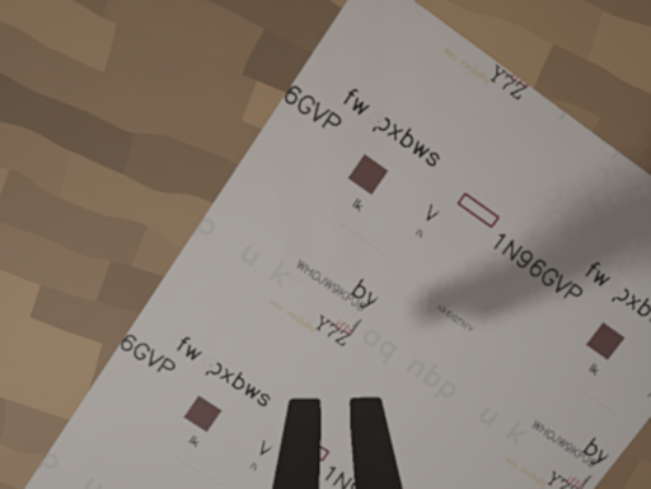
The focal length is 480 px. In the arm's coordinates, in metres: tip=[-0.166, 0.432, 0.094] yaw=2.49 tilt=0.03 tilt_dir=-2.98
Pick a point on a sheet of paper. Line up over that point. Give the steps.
Sheet of paper: at (392, 287)
Where the gripper would land: (332, 361)
Error right in the picture ≈ 0.026 m
Error up in the picture ≈ 0.032 m
Picture right, in the arm's axes = (cos(yaw), sin(yaw)) = (cos(2.49), sin(2.49)) = (-0.795, 0.606)
Picture up, in the arm's axes = (-sin(yaw), cos(yaw)) = (-0.606, -0.795)
Move = error right * picture right + error up * picture up = 0.026 * (-0.795, 0.606) + 0.032 * (-0.606, -0.795) = (-0.040, -0.010) m
New position = tip + move = (-0.166, 0.432) + (-0.040, -0.010) = (-0.206, 0.422) m
Distance to move = sqrt((-0.040)^2 + (-0.010)^2) = 0.041 m
Lined up to begin with (within 0.02 m)? 0.041 >= 0.02, so no
